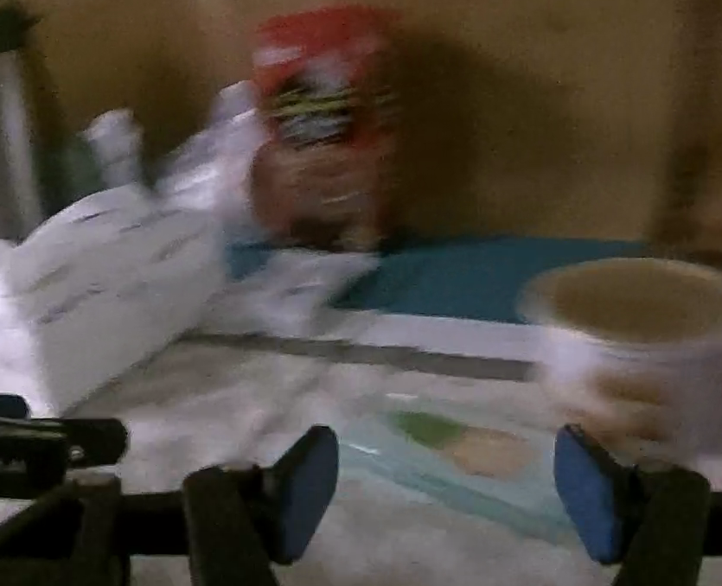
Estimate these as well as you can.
Prompt: is the spot at [163, 213] closer than 500 millimetres to the camera
Response: yes

Prompt: How far from the camera would you say the spot at [514, 451] is? A rough figure will do. Say it as you would aloud.
Response: two hundred eleven millimetres

Prompt: Determine whether the spot at [146, 325] or the spot at [173, 574] is closer to the camera.
Response: the spot at [173, 574]

Prompt: Which object lies further away from the lens, the spot at [368, 170] or the spot at [545, 563]?
Response: the spot at [368, 170]

Prompt: From where this photo was taken, how far away is the spot at [608, 289]? A rough figure will do. Say it as you would aloud.
Response: two hundred thirty-three millimetres

